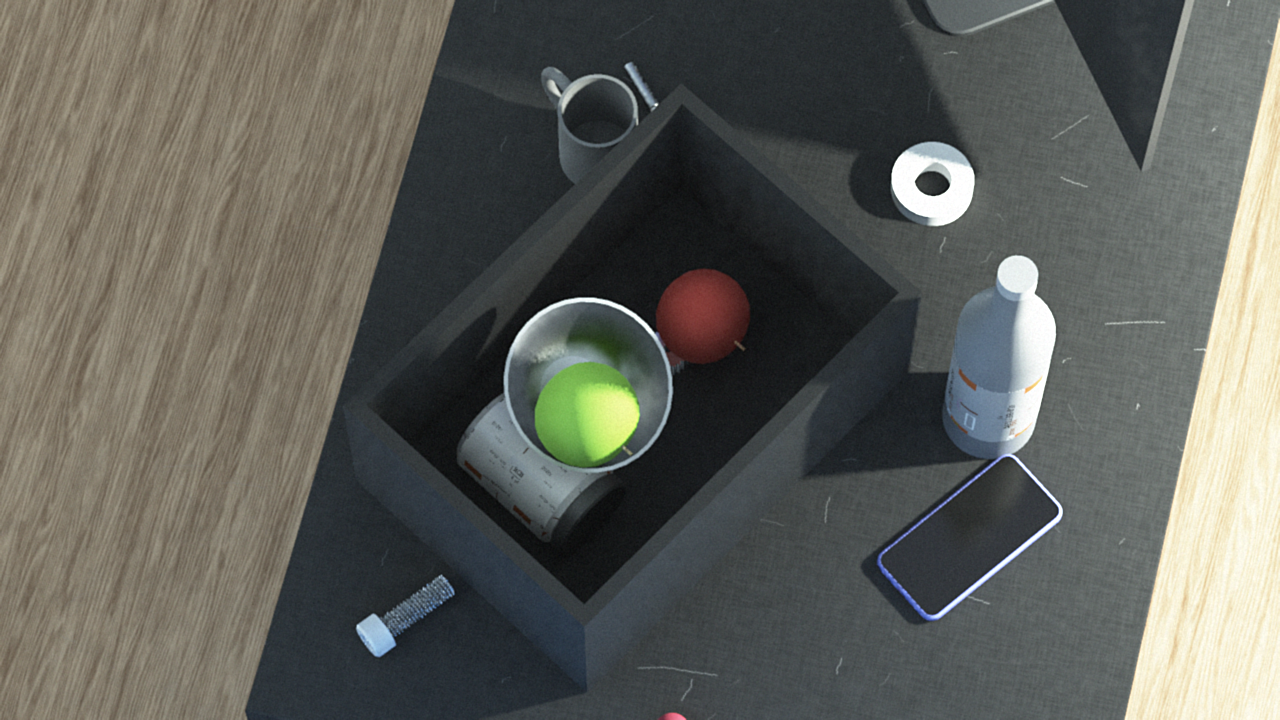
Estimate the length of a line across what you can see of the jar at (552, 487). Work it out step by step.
True span ≈ 13.3 cm
Edge pixels: (470, 425), (603, 525)
Apparent span = √((603 - 470)² + (525 - 425)²) = 166 px
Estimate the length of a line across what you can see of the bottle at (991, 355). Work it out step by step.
True span ≈ 7.5 cm
Edge pixels: (953, 348), (1048, 366)
Apparent span = √((1048 - 953)² + (366 - 348)²) = 97 px
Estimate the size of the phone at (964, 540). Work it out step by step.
True span ≈ 14.6 cm
Edge pixels: (901, 592), (1037, 481)
Apparent span = √((1037 - 901)² + (592 - 481)²) = 176 px
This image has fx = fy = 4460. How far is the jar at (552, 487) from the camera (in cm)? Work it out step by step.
Depth = focal length · true span / apparent span = 4460 · 13.3 / 166 = 357.3 cm
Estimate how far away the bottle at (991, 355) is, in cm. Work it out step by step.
Depth = focal length · true span / apparent span = 4460 · 7.5 / 97 = 344.8 cm
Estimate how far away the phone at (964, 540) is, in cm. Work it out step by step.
Depth = focal length · true span / apparent span = 4460 · 14.6 / 176 = 370.0 cm
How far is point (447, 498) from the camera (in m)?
3.423
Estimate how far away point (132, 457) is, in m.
4.317
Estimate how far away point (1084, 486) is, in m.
3.606
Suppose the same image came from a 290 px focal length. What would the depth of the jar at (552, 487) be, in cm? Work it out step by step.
Depth = focal length · true span / apparent span = 290 · 13.3 / 166 = 23.2 cm
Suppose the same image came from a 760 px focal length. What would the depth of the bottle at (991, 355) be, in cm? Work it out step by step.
Depth = focal length · true span / apparent span = 760 · 7.5 / 97 = 58.8 cm
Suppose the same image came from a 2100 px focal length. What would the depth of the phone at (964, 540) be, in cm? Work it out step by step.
Depth = focal length · true span / apparent span = 2100 · 14.6 / 176 = 174.2 cm
